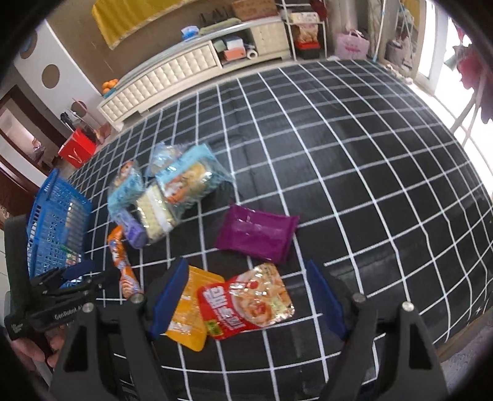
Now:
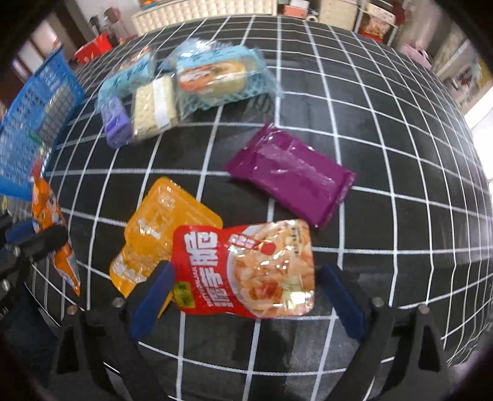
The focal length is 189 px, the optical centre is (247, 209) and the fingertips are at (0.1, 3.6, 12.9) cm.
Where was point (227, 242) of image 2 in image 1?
[229, 289]
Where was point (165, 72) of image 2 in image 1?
[150, 179]
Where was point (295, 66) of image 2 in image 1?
[239, 141]
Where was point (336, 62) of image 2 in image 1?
[270, 117]
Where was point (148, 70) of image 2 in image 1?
[139, 185]
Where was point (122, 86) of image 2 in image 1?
[125, 200]
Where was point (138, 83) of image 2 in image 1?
[136, 196]
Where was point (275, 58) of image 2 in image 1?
[224, 139]
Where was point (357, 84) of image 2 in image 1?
[290, 131]
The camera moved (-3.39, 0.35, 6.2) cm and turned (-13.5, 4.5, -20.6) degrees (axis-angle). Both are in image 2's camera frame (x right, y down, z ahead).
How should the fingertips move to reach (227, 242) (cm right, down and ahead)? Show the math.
In image 1: (229, 289)
Lens distortion: too large to triangulate
Depth ≈ 9.6 cm
Right of the camera = (x − centre x) × depth ÷ focal length = (227 − 247) × 9.6 ÷ 189 = -1.0 cm
Down from the camera = (y − centre y) × depth ÷ focal length = (242 − 209) × 9.6 ÷ 189 = 1.7 cm
Offset = (right, down, depth) − fingertips = (-1.0, 1.7, 9.6) − (0.1, 3.6, 12.9) = (-1.1, -1.9, -3.3) cm
If I closed now, would that point be between the fingertips? no
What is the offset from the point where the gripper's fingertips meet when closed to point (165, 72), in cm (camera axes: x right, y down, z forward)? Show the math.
In image 1: (150, 179)
Lens distortion: too large to triangulate
Depth ≈ 15.6 cm
Right of the camera ≈ -9.3 cm
Down from the camera ≈ -15.4 cm
Offset = (right, down, depth) − fingertips = (-9.3, -15.4, 15.6) − (0.1, 3.6, 12.9) = (-9.4, -19.0, 2.7) cm
If I closed now, would that point be between the fingertips? no
